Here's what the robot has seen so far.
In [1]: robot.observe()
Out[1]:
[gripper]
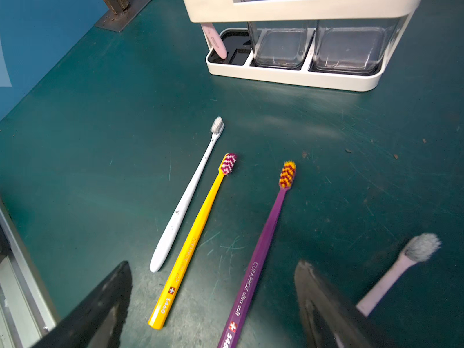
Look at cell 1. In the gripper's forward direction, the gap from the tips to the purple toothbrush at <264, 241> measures 0.074 meters.
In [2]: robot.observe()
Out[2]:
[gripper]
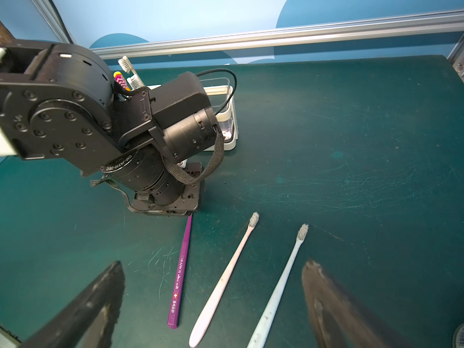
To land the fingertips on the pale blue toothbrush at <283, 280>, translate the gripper 0.101 meters to the right, 0.170 meters down and 0.113 meters forward.
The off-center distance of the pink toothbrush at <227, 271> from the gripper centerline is 0.026 meters to the right.
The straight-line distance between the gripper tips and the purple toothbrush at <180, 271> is 0.237 meters.
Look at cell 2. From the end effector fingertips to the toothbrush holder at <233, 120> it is 0.344 meters.
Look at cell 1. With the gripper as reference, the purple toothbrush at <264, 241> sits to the right.
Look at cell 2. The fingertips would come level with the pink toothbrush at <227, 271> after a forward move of 0.131 meters.
